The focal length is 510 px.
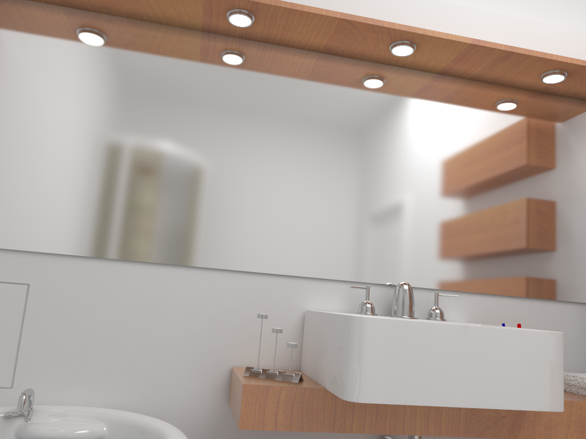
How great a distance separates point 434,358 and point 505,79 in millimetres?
1313

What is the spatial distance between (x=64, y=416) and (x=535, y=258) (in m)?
1.82

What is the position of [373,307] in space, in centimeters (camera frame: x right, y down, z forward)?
(29, 32, 181)

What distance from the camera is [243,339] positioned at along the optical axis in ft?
5.89

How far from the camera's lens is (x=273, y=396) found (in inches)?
56.5

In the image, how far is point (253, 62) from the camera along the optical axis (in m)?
1.94

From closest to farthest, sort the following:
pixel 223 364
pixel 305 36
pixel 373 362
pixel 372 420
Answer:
1. pixel 373 362
2. pixel 372 420
3. pixel 223 364
4. pixel 305 36

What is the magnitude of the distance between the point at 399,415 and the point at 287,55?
1.35 meters

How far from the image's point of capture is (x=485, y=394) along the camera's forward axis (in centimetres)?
137

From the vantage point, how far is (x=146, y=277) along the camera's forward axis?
1757 millimetres

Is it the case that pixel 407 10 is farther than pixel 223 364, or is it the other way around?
pixel 407 10

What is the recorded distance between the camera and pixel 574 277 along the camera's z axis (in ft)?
6.87

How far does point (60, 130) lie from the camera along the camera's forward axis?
1.76 metres

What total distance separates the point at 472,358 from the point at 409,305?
1.48 ft

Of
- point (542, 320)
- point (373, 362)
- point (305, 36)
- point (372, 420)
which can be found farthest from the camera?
point (542, 320)

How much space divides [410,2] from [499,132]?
650mm

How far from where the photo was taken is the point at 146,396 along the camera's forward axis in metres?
1.70

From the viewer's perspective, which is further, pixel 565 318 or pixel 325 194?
pixel 565 318

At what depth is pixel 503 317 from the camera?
6.60 ft

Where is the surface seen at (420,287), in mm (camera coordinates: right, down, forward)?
(491, 260, 1949)

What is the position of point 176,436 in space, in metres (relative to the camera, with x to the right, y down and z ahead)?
(-0.31, 0.58, 1.36)

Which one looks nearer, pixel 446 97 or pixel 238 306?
pixel 238 306

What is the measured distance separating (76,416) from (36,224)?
0.64 m
